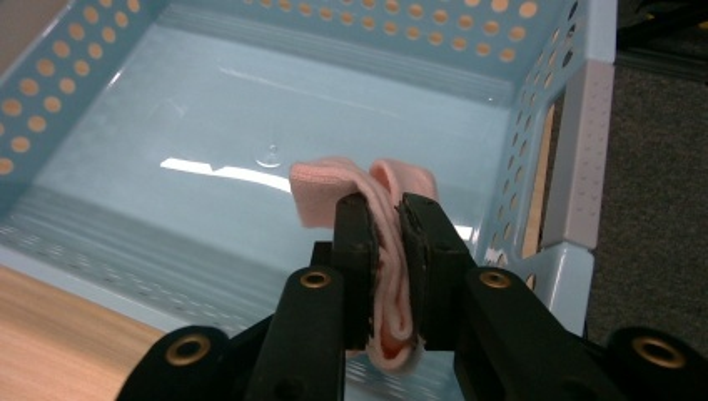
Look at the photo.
Question: Depth estimate for the blue perforated basket located at [585, 126], please. No need to be exact.
Answer: 13 cm, roughly.

Question: If I'm looking through this camera, how far away is the spot at [628, 57]? No need to be exact.
Answer: Its depth is about 102 cm.

Question: Okay, the folded pink cloth located at [329, 191] versus the spot at [448, 259]: which one's closer to the camera?
Answer: the spot at [448, 259]

